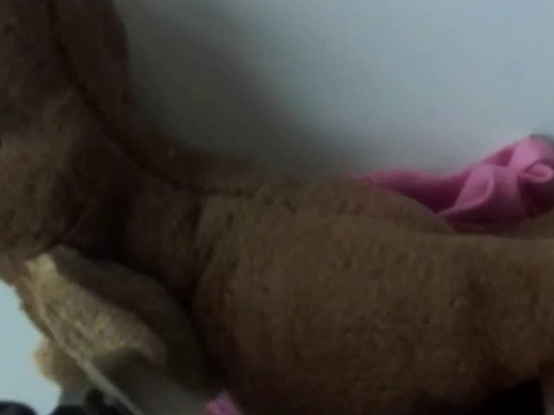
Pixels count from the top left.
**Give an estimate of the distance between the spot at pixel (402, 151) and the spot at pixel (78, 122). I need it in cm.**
My estimate is 8.3 cm.

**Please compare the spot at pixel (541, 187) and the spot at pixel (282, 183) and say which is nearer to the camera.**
The spot at pixel (282, 183) is nearer.

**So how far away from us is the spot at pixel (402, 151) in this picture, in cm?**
It's 17.4 cm away.

